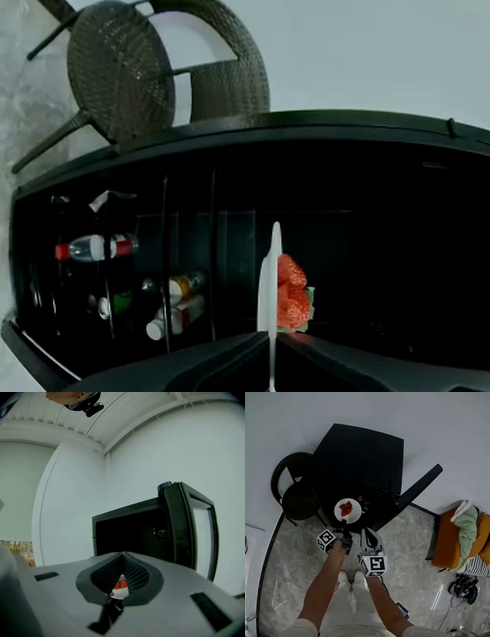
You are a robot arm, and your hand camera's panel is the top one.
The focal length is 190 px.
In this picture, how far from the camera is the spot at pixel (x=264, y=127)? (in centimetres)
19.1 cm

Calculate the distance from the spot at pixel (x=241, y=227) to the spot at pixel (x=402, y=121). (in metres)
0.365 m

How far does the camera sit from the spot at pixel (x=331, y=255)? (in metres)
0.391 m

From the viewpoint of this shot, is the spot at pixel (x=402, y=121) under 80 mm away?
no

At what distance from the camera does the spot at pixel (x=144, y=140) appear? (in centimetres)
23.2 cm

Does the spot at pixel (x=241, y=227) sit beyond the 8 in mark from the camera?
yes

